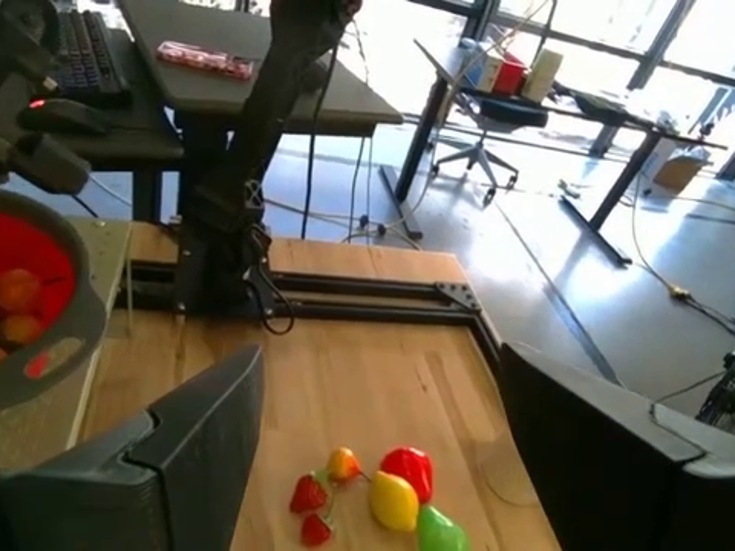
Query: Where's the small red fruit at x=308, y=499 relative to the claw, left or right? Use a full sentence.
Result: The side of the gripper that the small red fruit at x=308, y=499 is on is the left.
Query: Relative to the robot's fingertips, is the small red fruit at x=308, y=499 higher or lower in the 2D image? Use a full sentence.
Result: In the 2D image, the small red fruit at x=308, y=499 appears lower than the robot's fingertips.
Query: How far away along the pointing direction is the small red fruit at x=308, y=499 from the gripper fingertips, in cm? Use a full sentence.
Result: Counting only the direction the gripper points, the small red fruit at x=308, y=499 is ahead of the jaw tips by 26.1 centimeters.
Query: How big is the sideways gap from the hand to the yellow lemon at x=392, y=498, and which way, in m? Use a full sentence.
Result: The lateral move that lines the hand up with the yellow lemon at x=392, y=498 is 0.036 meters to the right.
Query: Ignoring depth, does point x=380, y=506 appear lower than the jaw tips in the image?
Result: Yes.
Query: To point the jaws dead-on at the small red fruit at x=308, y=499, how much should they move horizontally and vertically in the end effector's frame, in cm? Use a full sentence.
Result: To center the small red fruit at x=308, y=499 on the tool axis, the gripper moves 4.3 centimeters to the left and 30.1 centimeters down.
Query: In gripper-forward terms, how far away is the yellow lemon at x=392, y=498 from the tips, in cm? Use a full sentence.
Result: Only counting the approach direction, the yellow lemon at x=392, y=498 is forward of the fingertip plane by 26.9 centimeters.
